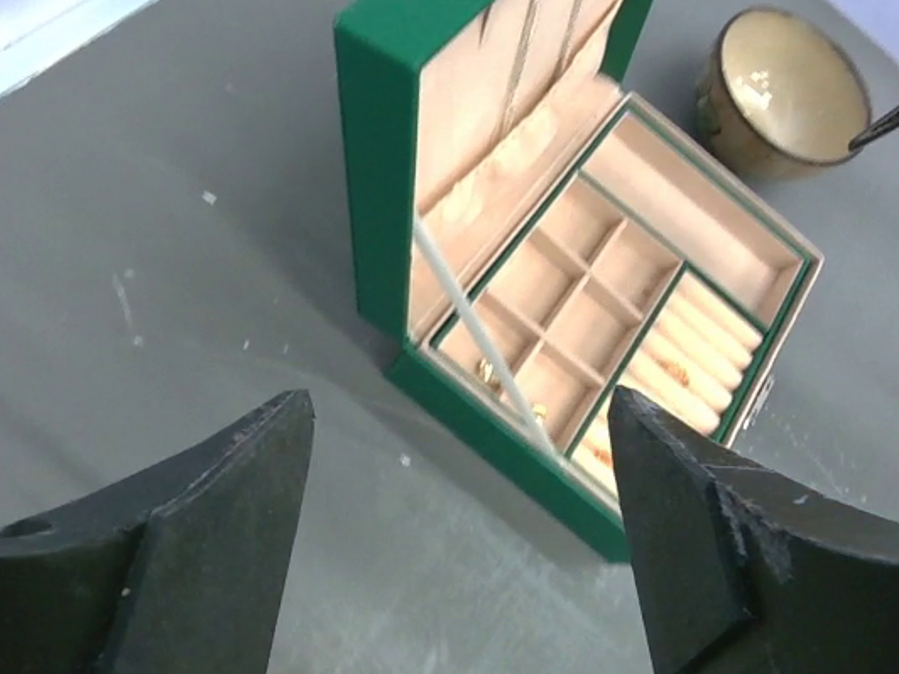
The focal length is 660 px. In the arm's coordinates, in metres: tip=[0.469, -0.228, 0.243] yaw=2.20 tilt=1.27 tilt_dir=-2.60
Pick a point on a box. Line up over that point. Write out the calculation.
Box: at (555, 249)
Going straight down, the gripper lands at: (353, 513)
Offset right in the image ~ 0.099 m
Offset up in the image ~ 0.141 m
Image right, in the arm's axes = (cos(yaw), sin(yaw)) = (cos(2.20), sin(2.20)) = (-0.589, 0.808)
Image up, in the arm's axes = (-sin(yaw), cos(yaw)) = (-0.808, -0.589)
Move = offset right * image right + offset up * image up = 0.099 * (-0.589, 0.808) + 0.141 * (-0.808, -0.589) = (-0.172, -0.003) m
Target = tip + move = (0.469, -0.228) + (-0.172, -0.003) = (0.297, -0.231) m
Distance to move = sqrt((-0.172)**2 + (-0.003)**2) = 0.172 m
Lined up to begin with (within 0.02 m)? 0.172 >= 0.02, so no
